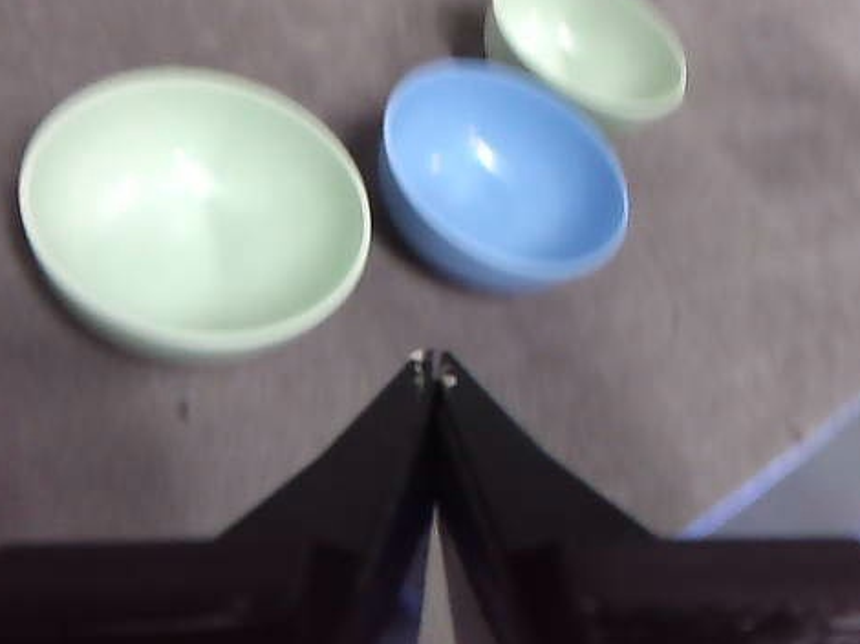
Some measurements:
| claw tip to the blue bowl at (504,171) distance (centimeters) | 35 |
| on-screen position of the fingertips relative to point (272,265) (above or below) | below |
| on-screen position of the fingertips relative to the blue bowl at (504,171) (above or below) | below |
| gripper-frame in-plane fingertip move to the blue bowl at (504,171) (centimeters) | right by 4, then down by 7 |
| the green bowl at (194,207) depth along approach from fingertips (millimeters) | 247 |
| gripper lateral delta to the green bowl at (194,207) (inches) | left by 4 |
